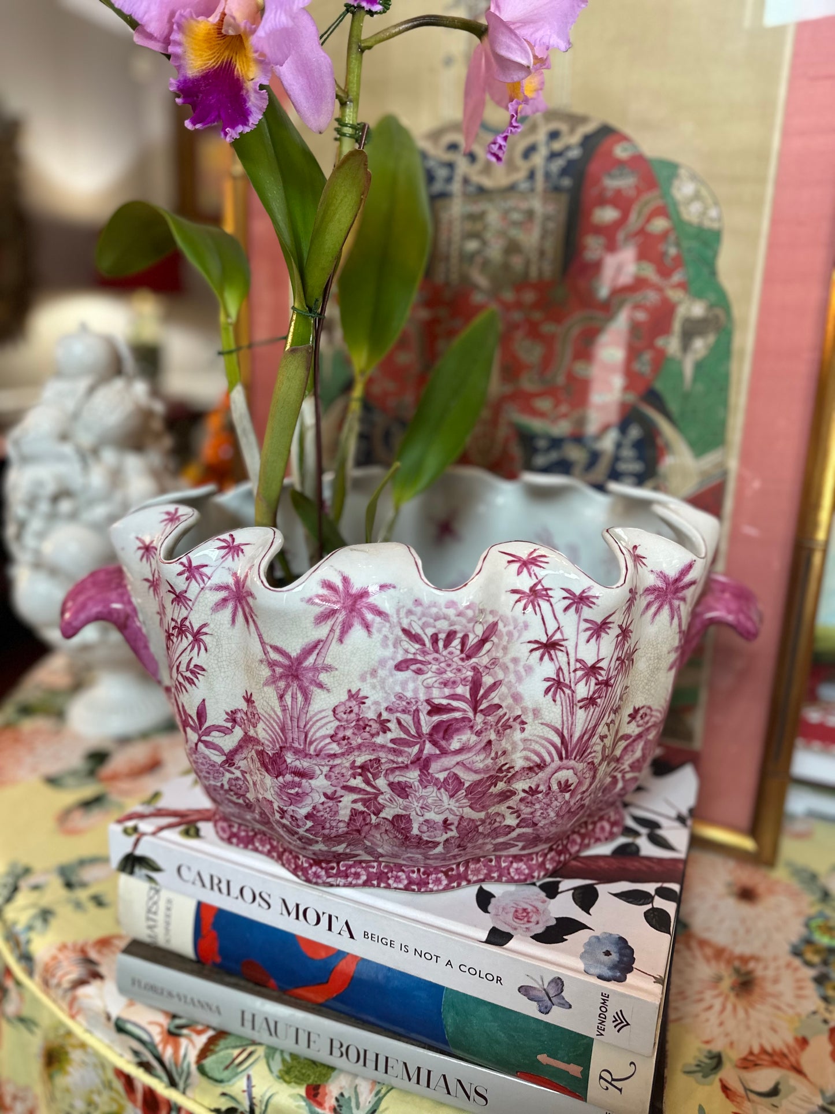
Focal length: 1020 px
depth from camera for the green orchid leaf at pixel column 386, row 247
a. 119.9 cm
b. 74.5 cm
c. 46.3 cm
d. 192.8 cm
b
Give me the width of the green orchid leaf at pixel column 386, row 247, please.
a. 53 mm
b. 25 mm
a
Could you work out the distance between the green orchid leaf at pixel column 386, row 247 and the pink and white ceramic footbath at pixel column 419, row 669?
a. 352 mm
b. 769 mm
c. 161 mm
a
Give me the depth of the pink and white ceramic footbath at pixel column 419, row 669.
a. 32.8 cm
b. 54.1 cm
b
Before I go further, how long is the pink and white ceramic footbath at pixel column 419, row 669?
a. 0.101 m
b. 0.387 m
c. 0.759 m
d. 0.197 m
b
